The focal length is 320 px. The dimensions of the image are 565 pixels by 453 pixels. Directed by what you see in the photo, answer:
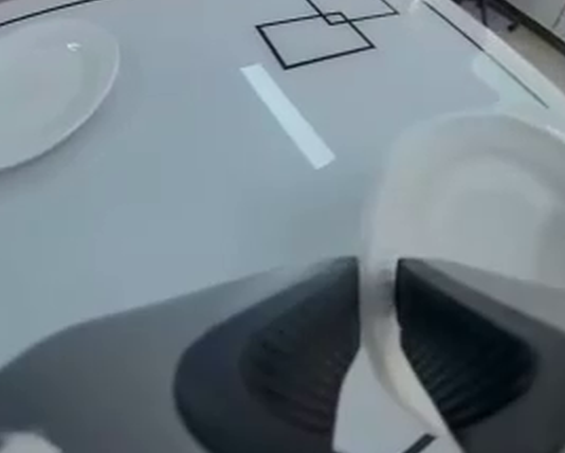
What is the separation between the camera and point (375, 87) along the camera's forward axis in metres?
0.233

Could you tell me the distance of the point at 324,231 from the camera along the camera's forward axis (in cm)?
18.8

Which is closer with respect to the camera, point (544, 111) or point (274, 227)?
point (274, 227)

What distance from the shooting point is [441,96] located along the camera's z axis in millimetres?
232

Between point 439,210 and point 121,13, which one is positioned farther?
point 121,13

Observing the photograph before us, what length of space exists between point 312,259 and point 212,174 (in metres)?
0.077

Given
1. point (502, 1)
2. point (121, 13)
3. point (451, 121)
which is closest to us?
point (451, 121)

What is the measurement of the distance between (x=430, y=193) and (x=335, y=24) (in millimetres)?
223

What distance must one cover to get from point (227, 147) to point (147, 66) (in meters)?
0.103

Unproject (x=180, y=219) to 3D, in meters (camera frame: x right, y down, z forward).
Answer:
(-0.057, -0.003, 0.189)

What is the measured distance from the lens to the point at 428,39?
0.263 metres

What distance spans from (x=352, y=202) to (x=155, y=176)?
0.120 metres

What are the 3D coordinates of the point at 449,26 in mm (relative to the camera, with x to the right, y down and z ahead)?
(185, -219, 276)

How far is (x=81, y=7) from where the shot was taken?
0.257 metres

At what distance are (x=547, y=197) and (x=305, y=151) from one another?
0.146 meters

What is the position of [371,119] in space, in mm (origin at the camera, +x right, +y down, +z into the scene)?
(64, -76, 220)

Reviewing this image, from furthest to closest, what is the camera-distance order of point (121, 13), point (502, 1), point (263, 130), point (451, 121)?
point (502, 1), point (121, 13), point (263, 130), point (451, 121)

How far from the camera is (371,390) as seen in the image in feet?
0.553

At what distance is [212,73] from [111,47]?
0.090m

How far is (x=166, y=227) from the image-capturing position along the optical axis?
0.612ft

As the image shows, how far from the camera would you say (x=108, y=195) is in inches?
7.53

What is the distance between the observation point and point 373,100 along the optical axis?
0.227m

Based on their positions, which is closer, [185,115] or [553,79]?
[185,115]
